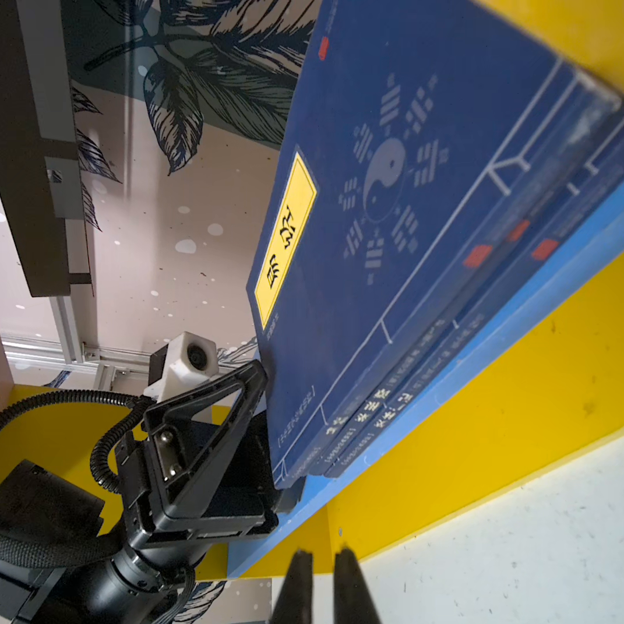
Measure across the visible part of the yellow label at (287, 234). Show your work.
Physical size ≈ 8.7 cm
Opposite edges: (261, 320), (307, 169)
Size in pixels = √((307 − 261)² + (320 − 169)²) = 158 px
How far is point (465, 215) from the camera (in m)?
0.094
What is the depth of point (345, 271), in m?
0.147
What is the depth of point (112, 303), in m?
0.716
